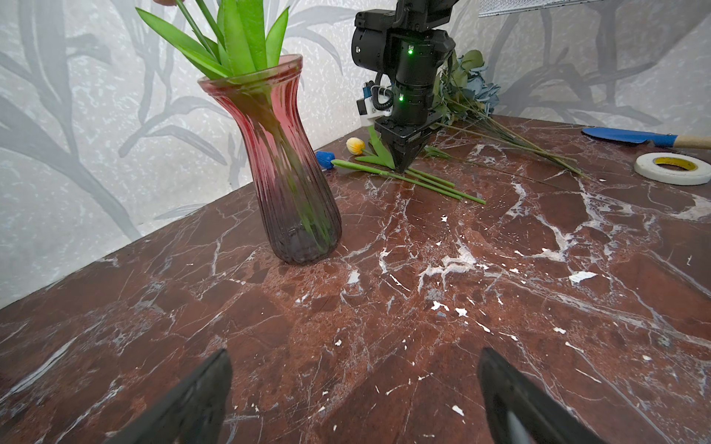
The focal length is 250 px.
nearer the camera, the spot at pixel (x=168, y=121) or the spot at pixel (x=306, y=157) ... spot at pixel (x=306, y=157)
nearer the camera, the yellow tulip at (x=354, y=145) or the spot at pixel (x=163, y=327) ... spot at pixel (x=163, y=327)
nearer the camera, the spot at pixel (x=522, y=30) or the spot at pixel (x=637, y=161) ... spot at pixel (x=637, y=161)
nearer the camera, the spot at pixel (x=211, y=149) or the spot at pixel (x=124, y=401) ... spot at pixel (x=124, y=401)
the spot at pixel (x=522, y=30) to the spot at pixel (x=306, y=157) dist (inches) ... 24.1
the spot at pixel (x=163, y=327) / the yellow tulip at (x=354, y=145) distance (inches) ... 17.8
